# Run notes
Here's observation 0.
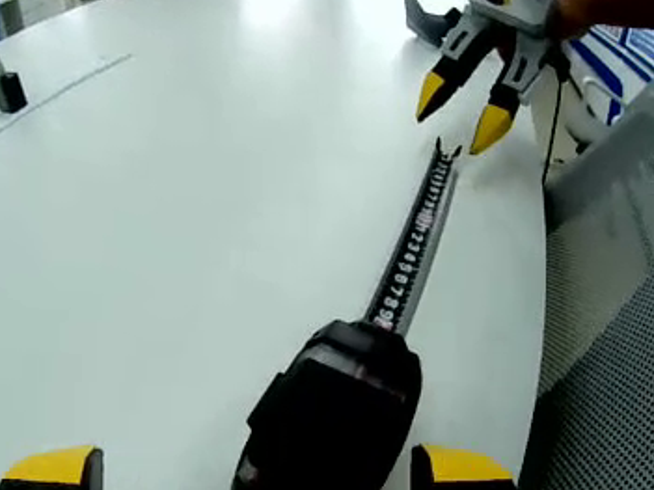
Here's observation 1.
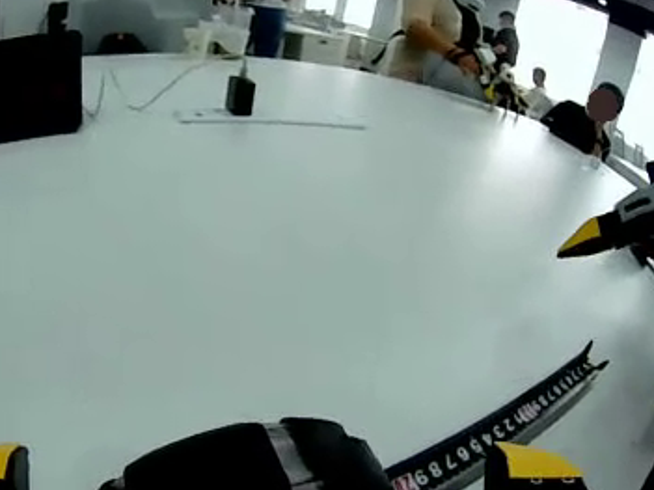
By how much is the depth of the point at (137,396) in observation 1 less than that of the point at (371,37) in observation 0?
49.5 centimeters.
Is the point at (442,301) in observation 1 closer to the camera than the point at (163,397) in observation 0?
No.
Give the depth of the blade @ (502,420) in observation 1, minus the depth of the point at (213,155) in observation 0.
-13.4 centimeters.
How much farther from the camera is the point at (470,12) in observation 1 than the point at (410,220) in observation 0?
111.8 centimeters.
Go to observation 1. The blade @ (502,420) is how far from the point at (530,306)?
About 15.9 centimeters.
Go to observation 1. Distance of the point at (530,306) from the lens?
About 32.6 centimeters.
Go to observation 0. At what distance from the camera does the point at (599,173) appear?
About 31.2 centimeters.
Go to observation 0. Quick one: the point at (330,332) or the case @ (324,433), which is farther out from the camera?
The point at (330,332).
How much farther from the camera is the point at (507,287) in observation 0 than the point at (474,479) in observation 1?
9.5 centimeters.
